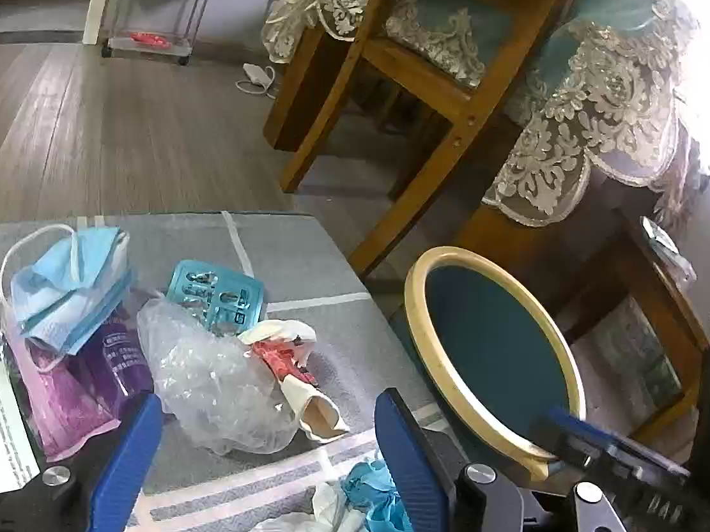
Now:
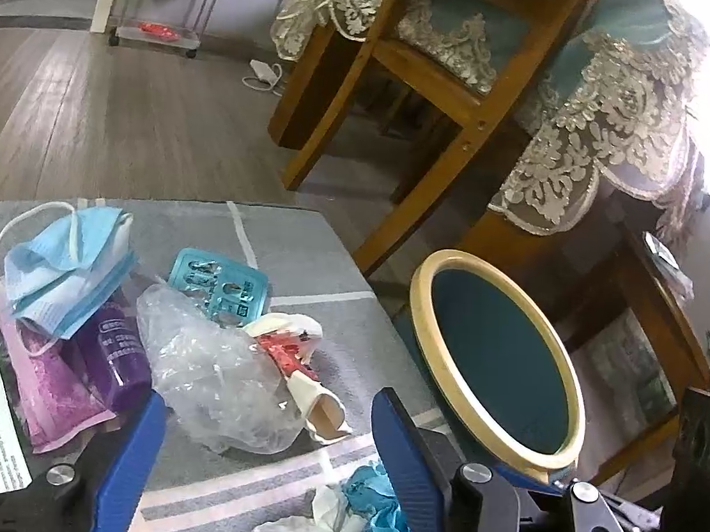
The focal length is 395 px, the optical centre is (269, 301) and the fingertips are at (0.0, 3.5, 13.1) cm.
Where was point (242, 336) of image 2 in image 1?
[237, 344]
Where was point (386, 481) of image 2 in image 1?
[384, 478]
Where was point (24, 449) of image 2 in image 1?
[38, 459]
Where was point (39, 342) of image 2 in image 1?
[48, 358]
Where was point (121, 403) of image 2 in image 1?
[124, 411]
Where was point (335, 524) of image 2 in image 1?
[335, 518]
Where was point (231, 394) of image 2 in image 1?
[228, 399]
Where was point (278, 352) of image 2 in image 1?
[272, 357]
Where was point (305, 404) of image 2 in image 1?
[298, 405]
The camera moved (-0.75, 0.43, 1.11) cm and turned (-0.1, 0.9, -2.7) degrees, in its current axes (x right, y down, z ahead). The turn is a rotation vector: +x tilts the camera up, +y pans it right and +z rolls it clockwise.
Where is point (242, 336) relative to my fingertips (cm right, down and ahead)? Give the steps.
Same point in image 1: (237, 344)
Lens distortion: small
Without the rotation = (237, 344) rotated by (0.1, -0.9, 2.7) degrees = (229, 342)
Disparity in x = 229 − 242 = -13 px
Pixels from centre = 229 − 269 = -40 px
Depth = (focal length × move right − pixels from centre × move ahead) ÷ disparity = (395 × (-0.75) − (-40) × 1.11) ÷ (-13) = (-296.25 − (-44.4)) ÷ (-13) = -251.85 ÷ (-13) = 19.4 cm
Right of the camera = (x − centre x) × depth ÷ focal length = (242 − 269) × 19.4 ÷ 395 = -1.3 cm
Down from the camera = (y − centre y) × depth ÷ focal length = (336 − 301) × 19.4 ÷ 395 = 1.7 cm
From the fingertips = (right, down, depth) − fingertips = (-1.3, 1.7, 19.4) − (0.0, 3.5, 13.1) = (-1.3, -1.8, 6.3) cm
Between the fingers? no
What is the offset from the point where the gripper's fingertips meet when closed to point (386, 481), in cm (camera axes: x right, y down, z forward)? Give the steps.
Same point in image 1: (384, 478)
Lens distortion: too large to triangulate
Estimated depth ≈ 18.3 cm
Right of the camera ≈ 6.1 cm
Down from the camera ≈ 9.3 cm
From the fingertips = (right, down, depth) − fingertips = (6.1, 9.3, 18.3) − (0.0, 3.5, 13.1) = (6.1, 5.8, 5.2) cm
Between the fingers? no
